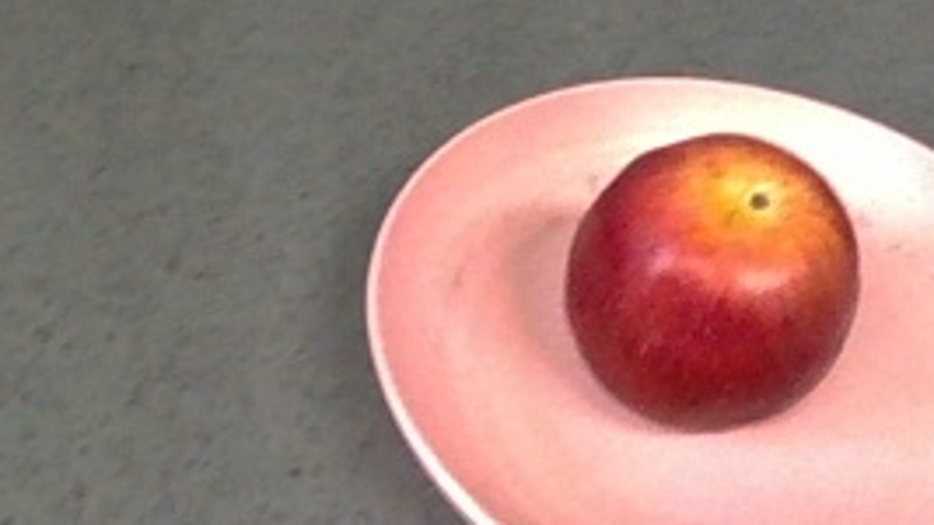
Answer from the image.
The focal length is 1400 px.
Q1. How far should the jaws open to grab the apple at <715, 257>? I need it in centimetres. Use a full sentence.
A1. The width across the apple at <715, 257> works out to 7.9 cm.

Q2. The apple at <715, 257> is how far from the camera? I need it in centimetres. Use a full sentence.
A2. Judging by eye, the apple at <715, 257> is 35.5 cm from the camera.

